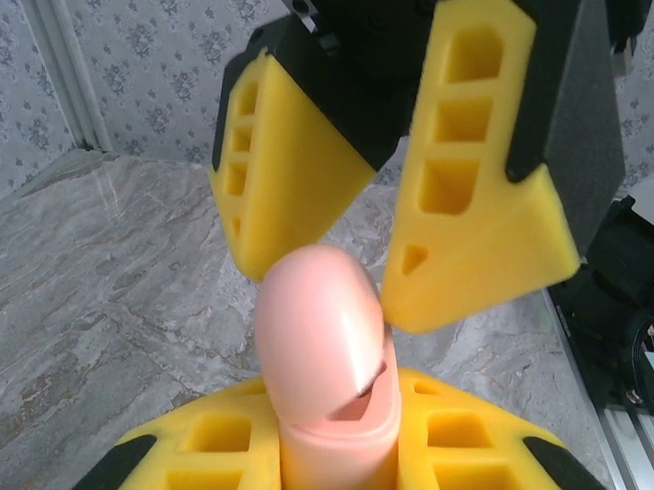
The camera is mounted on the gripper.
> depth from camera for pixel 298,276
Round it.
approx. 7 centimeters
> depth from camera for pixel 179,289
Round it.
approx. 45 centimeters
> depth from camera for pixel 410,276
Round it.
approx. 7 centimeters
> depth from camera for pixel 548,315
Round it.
approx. 45 centimeters
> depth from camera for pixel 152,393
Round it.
approx. 35 centimeters
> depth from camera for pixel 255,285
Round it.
approx. 46 centimeters
